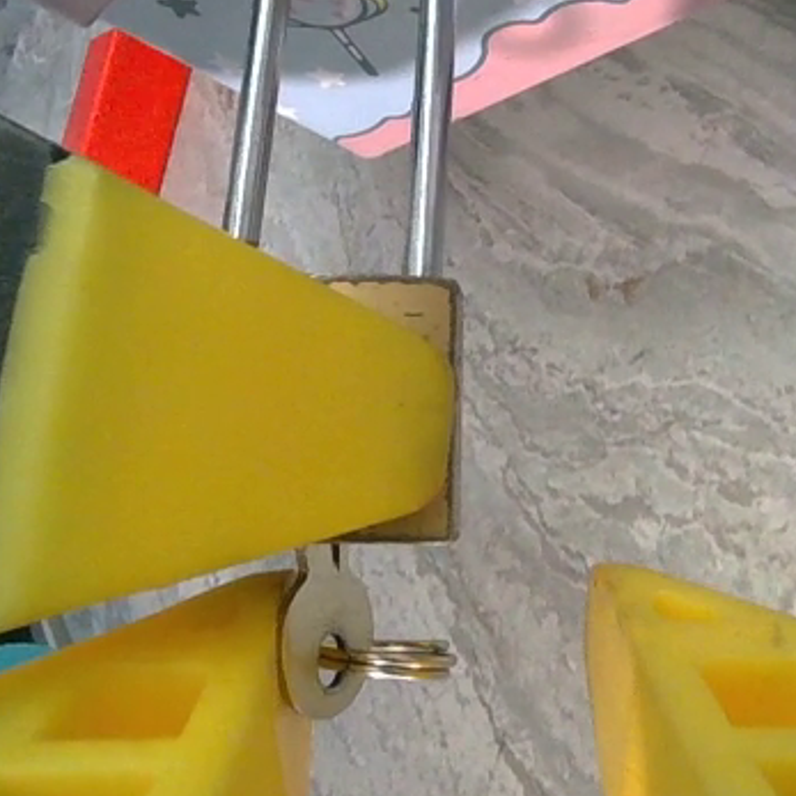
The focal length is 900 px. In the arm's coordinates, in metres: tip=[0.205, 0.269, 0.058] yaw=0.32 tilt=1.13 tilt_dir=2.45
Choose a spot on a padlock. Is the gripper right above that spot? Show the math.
Padlock: at (418, 313)
Going straight down, the gripper lands at: (460, 615)
Offset right in the picture ≈ 0.010 m (measured parallel to the ground, though from here the point appears left of the landing spot)
Offset up in the picture ≈ 0.026 m
Picture right, in the arm's axes = (cos(yaw), sin(yaw)) = (cos(0.32), sin(0.32)) = (0.949, 0.315)
Picture up, in the arm's axes = (-sin(yaw), cos(yaw)) = (-0.315, 0.949)
Move = offset right * picture right + offset up * picture up = 0.010 * (0.949, 0.315) + 0.026 * (-0.315, 0.949) = (0.001, 0.028) m
Target = tip + move = (0.205, 0.269) + (0.001, 0.028) = (0.206, 0.297) m
Length of the move = sqrt(0.001^2 + 0.028^2) = 0.028 m
Lined up (within 0.02 m)? 0.028 >= 0.02, so no
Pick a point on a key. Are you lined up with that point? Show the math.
Key: at (320, 631)
Going straight down, the gripper lands at: (460, 615)
Offset right in the picture ≈ -0.003 m
Offset up in the picture ≈ -0.002 m
Picture right, in the arm's axes = (cos(yaw), sin(yaw)) = (cos(0.32), sin(0.32)) = (0.949, 0.315)
Picture up, in the arm's axes = (-sin(yaw), cos(yaw)) = (-0.315, 0.949)
Move = offset right * picture right + offset up * picture up = -0.003 * (0.949, 0.315) + (-0.002) * (-0.315, 0.949) = (-0.002, -0.003) m
Target = tip + move = (0.205, 0.269) + (-0.002, -0.003) = (0.203, 0.266) m
Length of the move = sqrt((-0.002)^2 + (-0.003)^2) = 0.004 m
Lined up (within 0.02 m)? 0.004 < 0.02, so yes
